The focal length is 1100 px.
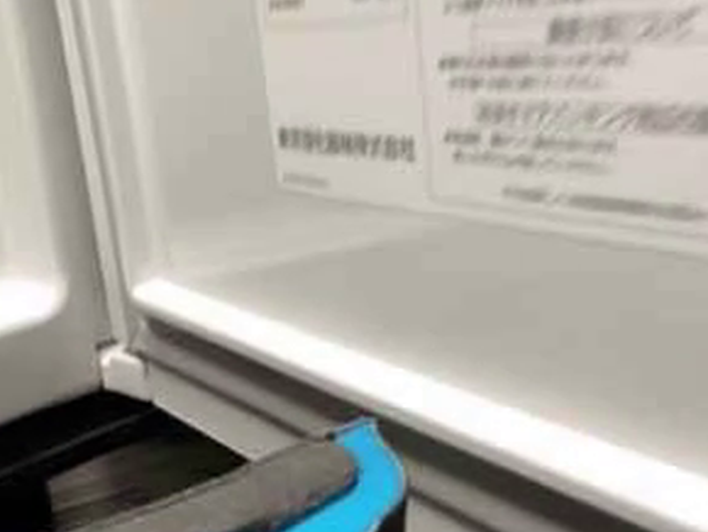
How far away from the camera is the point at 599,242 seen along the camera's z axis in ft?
0.612

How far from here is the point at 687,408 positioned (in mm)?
179

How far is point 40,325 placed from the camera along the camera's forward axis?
394mm

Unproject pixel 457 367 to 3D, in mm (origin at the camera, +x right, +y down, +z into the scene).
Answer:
(21, 21, 228)

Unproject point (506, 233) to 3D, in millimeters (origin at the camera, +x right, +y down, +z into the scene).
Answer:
(27, -6, 205)

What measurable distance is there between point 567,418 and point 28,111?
0.246 meters

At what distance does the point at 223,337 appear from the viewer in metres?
0.308

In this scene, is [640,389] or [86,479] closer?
[640,389]

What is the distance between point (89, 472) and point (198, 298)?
14.5 centimetres

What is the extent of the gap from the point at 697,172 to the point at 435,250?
0.219 ft

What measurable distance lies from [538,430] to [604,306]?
3.1cm

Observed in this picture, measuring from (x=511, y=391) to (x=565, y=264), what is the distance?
32 millimetres

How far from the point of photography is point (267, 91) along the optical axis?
0.266 m

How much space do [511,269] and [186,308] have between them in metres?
0.149

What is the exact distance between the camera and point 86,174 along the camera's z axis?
0.383 metres

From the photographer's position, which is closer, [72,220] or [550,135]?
[550,135]

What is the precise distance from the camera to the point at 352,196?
24.6 cm

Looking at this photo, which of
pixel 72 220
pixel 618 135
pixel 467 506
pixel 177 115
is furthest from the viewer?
pixel 72 220

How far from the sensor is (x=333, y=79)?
0.241m

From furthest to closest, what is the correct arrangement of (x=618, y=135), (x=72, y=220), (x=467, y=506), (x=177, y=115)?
(x=72, y=220) > (x=177, y=115) > (x=467, y=506) > (x=618, y=135)

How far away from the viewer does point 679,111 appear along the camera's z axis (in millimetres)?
168

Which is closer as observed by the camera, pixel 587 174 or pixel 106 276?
pixel 587 174

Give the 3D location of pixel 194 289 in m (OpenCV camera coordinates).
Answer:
(-0.049, 0.007, 0.337)
